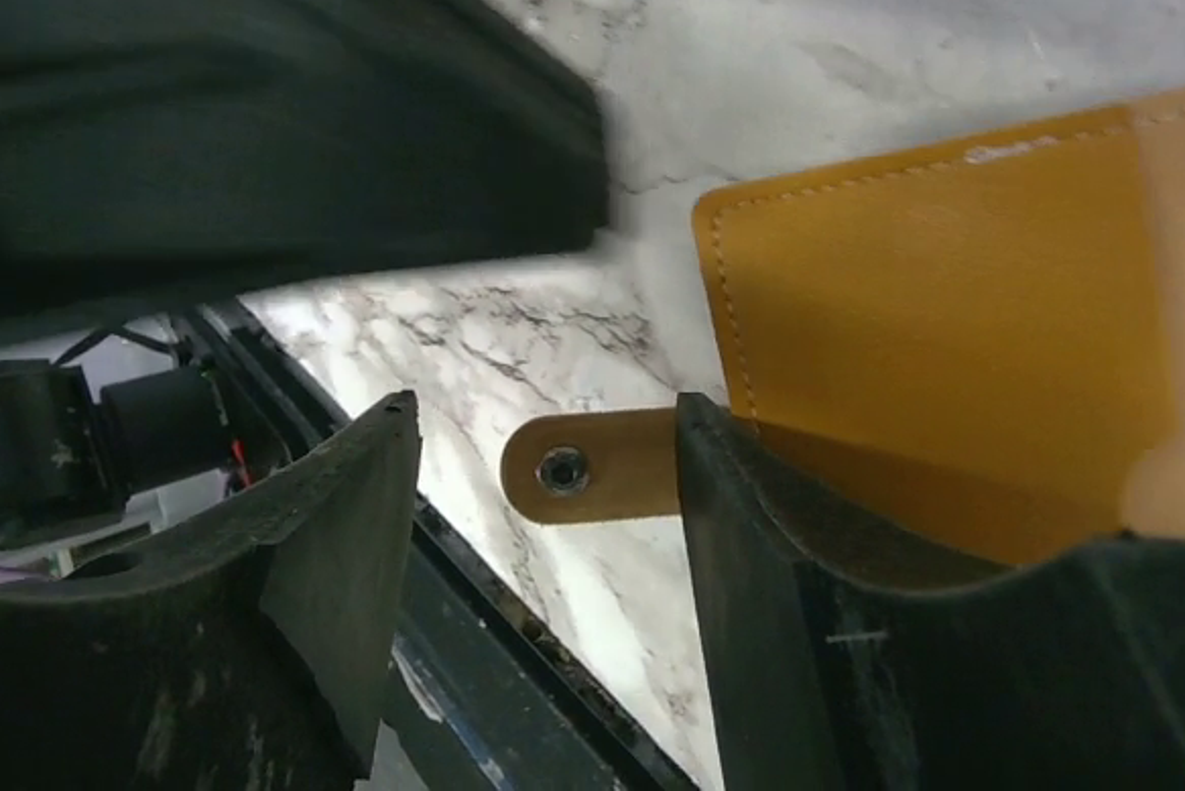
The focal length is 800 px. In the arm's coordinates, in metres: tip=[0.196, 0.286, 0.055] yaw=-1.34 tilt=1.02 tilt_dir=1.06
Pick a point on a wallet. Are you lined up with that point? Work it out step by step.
Wallet: pixel (964, 328)
Spot straight below the gripper: (544, 413)
Gap right in the image ≈ 0.065 m
Gap up in the image ≈ 0.026 m
Image right, in the arm's axes = (cos(yaw), sin(yaw)) = (cos(-1.34), sin(-1.34)) = (0.229, -0.973)
Image up, in the arm's axes = (-sin(yaw), cos(yaw)) = (0.973, 0.229)
Move = gap right · image right + gap up · image up = 0.065 · (0.229, -0.973) + 0.026 · (0.973, 0.229) = (0.040, -0.057) m
Target = tip + move = (0.196, 0.286) + (0.040, -0.057) = (0.236, 0.229) m
Distance to move = √(0.040² + (-0.057)²) = 0.070 m
Lined up (within 0.02 m)? 0.070 ≥ 0.02, so no
